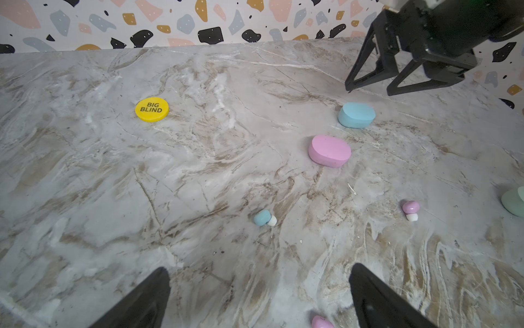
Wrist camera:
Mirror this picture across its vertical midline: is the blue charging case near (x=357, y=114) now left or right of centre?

left

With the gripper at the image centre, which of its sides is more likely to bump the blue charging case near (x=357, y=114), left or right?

right

